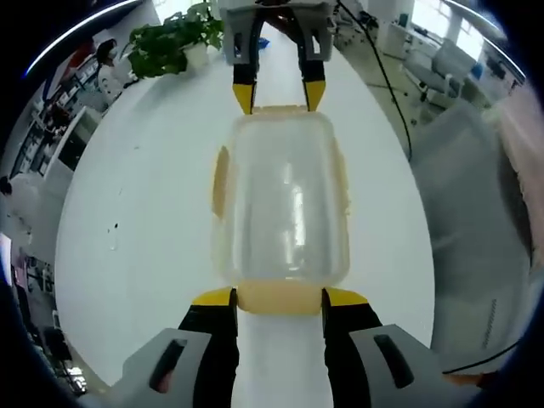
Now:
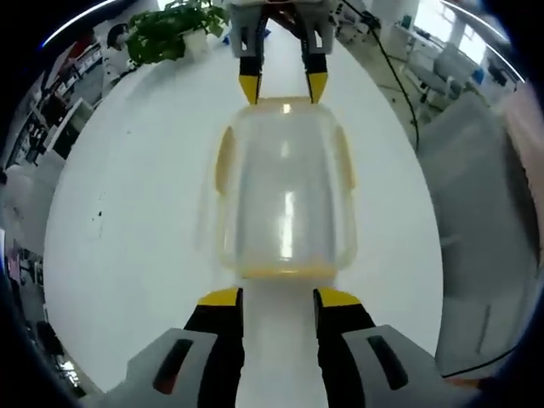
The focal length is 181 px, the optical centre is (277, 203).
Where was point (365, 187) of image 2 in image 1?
[357, 197]
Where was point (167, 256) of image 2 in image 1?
[181, 263]
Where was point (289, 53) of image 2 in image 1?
[288, 60]
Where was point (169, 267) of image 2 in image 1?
[183, 272]
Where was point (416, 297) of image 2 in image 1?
[406, 298]
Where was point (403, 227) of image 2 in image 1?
[393, 233]
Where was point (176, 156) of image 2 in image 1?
[184, 172]
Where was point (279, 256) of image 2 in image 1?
[278, 264]
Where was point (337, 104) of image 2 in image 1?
[333, 116]
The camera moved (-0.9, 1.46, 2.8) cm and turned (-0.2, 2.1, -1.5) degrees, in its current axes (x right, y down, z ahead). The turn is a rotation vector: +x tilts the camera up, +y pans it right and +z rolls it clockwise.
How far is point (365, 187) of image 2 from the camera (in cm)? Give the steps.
Match in image 1: (357, 197)
Lens distortion: too large to triangulate
Estimated depth ~ 21.8 cm
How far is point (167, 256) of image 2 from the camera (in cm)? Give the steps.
Match in image 1: (181, 263)
Lens distortion: too large to triangulate
Estimated depth ~ 19.4 cm
